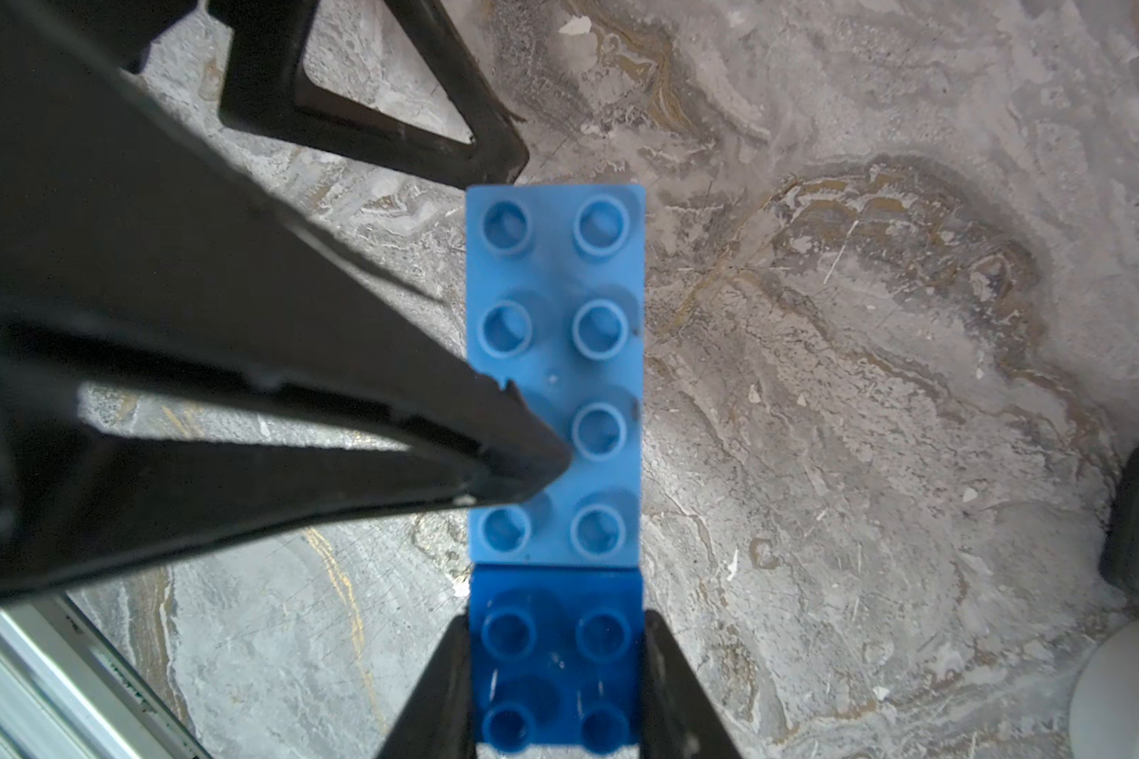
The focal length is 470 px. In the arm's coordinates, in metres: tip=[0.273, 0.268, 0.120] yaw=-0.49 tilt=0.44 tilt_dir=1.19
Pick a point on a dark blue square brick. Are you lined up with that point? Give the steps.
Dark blue square brick: at (552, 676)
Going straight down, the gripper lands at: (562, 642)
Error right in the image: about -0.001 m
Error up in the image: about 0.000 m
Image right, in the arm's axes = (cos(yaw), sin(yaw)) = (cos(-0.49), sin(-0.49)) = (0.882, -0.471)
Image up, in the arm's axes = (-sin(yaw), cos(yaw)) = (0.471, 0.882)
Move = error right * image right + error up * image up = -0.001 * (0.882, -0.471) + 0.000 * (0.471, 0.882) = (-0.001, 0.000) m
Target = tip + move = (0.273, 0.268) + (-0.001, 0.000) = (0.272, 0.268) m
Length of the move = sqrt((-0.001)^2 + 0.000^2) = 0.001 m
Lined up (within 0.02 m)? 0.001 < 0.02, so yes
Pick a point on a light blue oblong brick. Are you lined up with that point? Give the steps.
Light blue oblong brick: at (601, 230)
Going straight down, the gripper lands at: (562, 642)
Error right in the image: about 0.007 m
Error up in the image: about 0.075 m
Image right, in the arm's axes = (cos(yaw), sin(yaw)) = (cos(-0.49), sin(-0.49)) = (0.882, -0.471)
Image up, in the arm's axes = (-sin(yaw), cos(yaw)) = (0.471, 0.882)
Move = error right * image right + error up * image up = 0.007 * (0.882, -0.471) + 0.075 * (0.471, 0.882) = (0.041, 0.063) m
Target = tip + move = (0.273, 0.268) + (0.041, 0.063) = (0.314, 0.331) m
Length of the move = sqrt(0.041^2 + 0.063^2) = 0.075 m
Lined up (within 0.02 m)? 0.075 >= 0.02, so no
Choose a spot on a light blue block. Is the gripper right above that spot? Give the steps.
Light blue block: at (604, 285)
Going straight down, the gripper lands at: (562, 642)
Error right in the image: about 0.008 m
Error up in the image: about 0.066 m
Image right, in the arm's axes = (cos(yaw), sin(yaw)) = (cos(-0.49), sin(-0.49)) = (0.882, -0.471)
Image up, in the arm's axes = (-sin(yaw), cos(yaw)) = (0.471, 0.882)
Move = error right * image right + error up * image up = 0.008 * (0.882, -0.471) + 0.066 * (0.471, 0.882) = (0.038, 0.054) m
Target = tip + move = (0.273, 0.268) + (0.038, 0.054) = (0.311, 0.322) m
Length of the move = sqrt(0.038^2 + 0.054^2) = 0.066 m
Lined up (within 0.02 m)? 0.066 >= 0.02, so no
